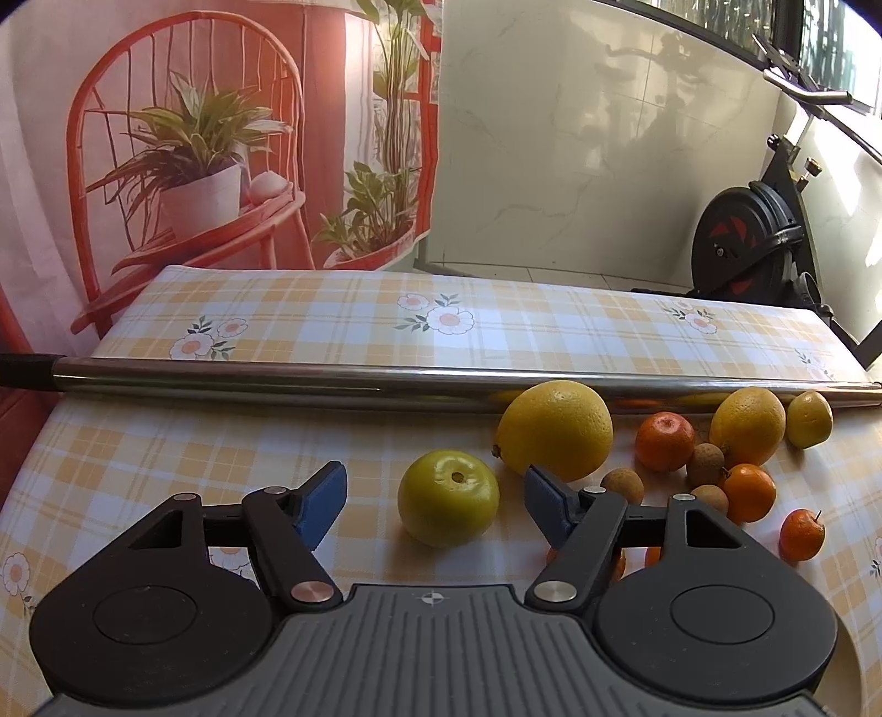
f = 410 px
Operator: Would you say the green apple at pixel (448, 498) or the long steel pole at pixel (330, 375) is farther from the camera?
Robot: long steel pole
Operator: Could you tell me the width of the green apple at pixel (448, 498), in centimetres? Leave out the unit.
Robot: 4.5
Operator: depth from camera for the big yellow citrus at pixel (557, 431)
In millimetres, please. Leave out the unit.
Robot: 195
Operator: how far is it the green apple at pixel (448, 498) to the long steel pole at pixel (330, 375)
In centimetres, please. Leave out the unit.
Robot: 11.7
